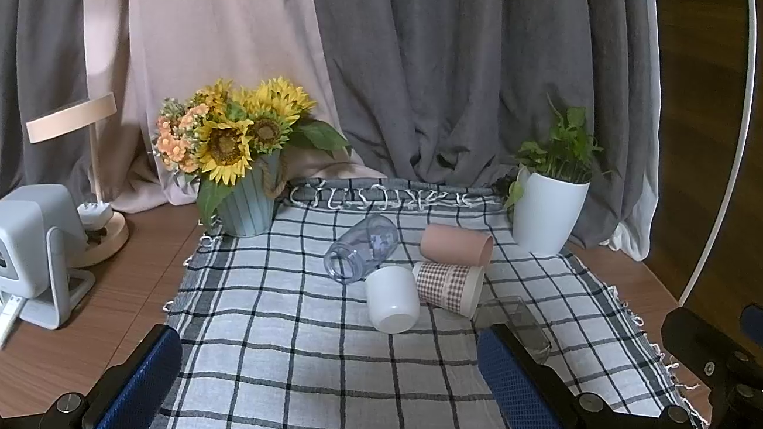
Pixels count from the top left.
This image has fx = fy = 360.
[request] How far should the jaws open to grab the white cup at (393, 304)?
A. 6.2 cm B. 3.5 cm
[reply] A
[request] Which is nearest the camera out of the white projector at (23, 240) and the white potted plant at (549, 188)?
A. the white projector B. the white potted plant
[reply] A
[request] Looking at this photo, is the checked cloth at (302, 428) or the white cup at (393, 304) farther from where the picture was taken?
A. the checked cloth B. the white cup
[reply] B
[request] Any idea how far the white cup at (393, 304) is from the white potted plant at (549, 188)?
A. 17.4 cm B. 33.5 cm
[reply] B
